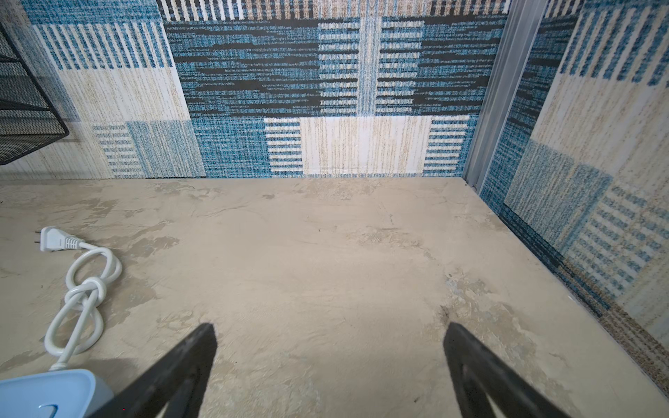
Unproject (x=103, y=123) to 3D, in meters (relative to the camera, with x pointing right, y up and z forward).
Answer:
(-0.441, 0.151, 0.456)

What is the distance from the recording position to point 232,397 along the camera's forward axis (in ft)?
0.593

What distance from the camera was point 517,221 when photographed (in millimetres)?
385

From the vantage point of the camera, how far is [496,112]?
1.357ft

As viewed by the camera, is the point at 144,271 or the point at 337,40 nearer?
the point at 144,271

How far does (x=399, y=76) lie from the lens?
0.415m

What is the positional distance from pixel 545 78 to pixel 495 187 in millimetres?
172

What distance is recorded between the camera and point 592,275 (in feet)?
0.892

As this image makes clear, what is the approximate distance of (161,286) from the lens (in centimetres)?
26.3

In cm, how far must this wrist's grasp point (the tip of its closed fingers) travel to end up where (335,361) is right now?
12.9

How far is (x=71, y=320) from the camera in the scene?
0.760 ft

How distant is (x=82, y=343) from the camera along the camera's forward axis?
20.7cm

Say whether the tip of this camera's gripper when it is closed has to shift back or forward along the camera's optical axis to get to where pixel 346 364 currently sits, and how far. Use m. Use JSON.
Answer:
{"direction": "forward", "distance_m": 0.105}

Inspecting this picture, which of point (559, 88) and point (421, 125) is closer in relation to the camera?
point (559, 88)

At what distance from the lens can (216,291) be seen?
0.259 metres

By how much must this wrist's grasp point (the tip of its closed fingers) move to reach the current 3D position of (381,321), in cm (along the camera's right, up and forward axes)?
(5.0, -5.5, 13.5)

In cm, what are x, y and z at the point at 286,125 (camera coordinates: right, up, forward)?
(-8.6, 14.7, 46.1)

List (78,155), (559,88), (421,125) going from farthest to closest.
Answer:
1. (78,155)
2. (421,125)
3. (559,88)

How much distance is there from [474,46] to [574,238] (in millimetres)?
308

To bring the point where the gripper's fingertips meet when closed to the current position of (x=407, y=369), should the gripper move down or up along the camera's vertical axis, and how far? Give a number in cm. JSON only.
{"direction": "down", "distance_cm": 7.7}

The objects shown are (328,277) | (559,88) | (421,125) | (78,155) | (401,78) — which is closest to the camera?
(328,277)

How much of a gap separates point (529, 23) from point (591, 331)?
38.8 cm

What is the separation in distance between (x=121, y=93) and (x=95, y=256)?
0.297 meters

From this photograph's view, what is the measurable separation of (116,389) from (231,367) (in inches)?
3.38

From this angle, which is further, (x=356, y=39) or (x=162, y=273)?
(x=356, y=39)

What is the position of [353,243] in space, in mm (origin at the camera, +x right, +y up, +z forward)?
(31, -47, 320)

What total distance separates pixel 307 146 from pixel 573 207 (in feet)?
1.356
